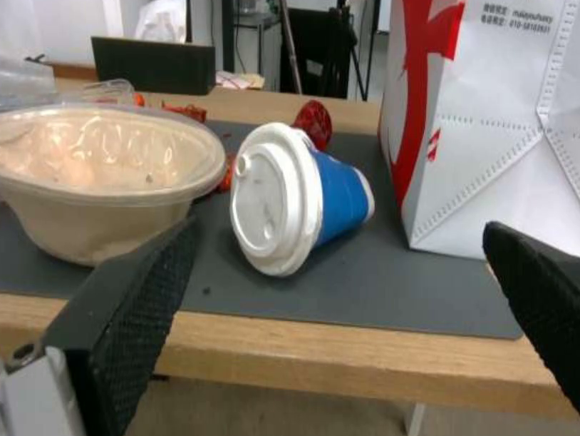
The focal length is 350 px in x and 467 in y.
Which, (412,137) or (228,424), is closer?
(412,137)

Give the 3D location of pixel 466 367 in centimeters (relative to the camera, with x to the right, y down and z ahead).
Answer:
(12.4, 7.8, 23.4)

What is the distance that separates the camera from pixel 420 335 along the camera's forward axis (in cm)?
25.2

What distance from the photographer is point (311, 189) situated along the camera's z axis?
0.275 metres

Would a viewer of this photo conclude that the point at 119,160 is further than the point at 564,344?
Yes

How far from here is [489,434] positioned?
105.6 cm

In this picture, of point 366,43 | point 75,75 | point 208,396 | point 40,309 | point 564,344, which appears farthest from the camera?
point 366,43

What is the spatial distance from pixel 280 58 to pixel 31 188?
96.15 inches

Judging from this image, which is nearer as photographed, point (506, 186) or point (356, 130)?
point (506, 186)

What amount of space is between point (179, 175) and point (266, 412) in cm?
90.1

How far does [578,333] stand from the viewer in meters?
0.078

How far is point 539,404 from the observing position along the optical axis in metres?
0.235

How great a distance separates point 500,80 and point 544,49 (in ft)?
0.123

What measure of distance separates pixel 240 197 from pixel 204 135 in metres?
0.074

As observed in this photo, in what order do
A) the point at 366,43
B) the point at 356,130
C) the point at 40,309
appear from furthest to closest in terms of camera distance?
1. the point at 366,43
2. the point at 356,130
3. the point at 40,309

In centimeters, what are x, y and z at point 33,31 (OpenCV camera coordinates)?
(-60.7, -33.2, 84.6)

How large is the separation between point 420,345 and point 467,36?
0.639 feet

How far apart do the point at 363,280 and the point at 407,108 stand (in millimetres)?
166

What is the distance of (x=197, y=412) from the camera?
1092 millimetres

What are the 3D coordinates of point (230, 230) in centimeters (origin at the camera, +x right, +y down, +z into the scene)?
(-5.8, 0.9, 34.9)

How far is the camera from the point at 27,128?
0.334 meters

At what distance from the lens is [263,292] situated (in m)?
0.280

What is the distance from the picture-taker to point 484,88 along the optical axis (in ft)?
0.951
